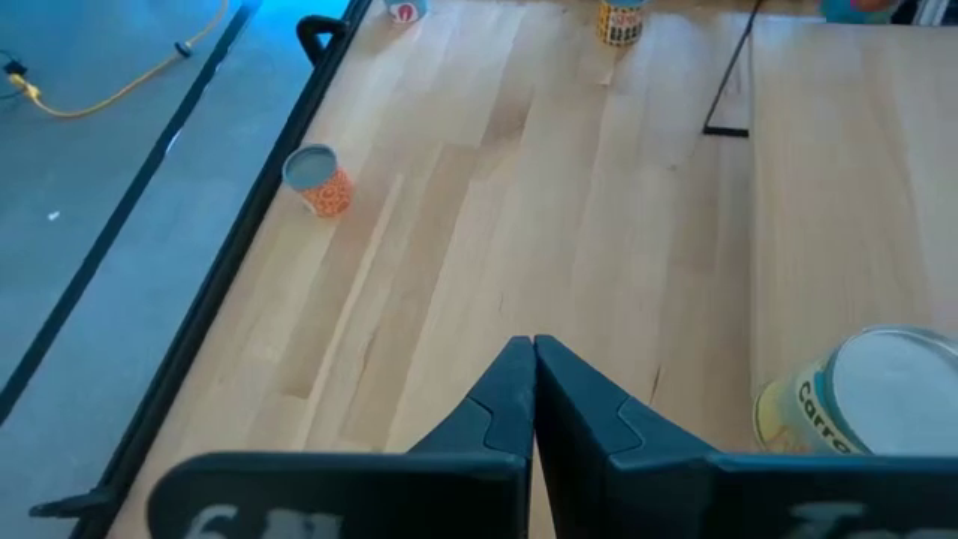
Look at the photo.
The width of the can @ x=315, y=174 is 5.6 centimeters.
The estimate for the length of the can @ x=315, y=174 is 8.4 centimeters.
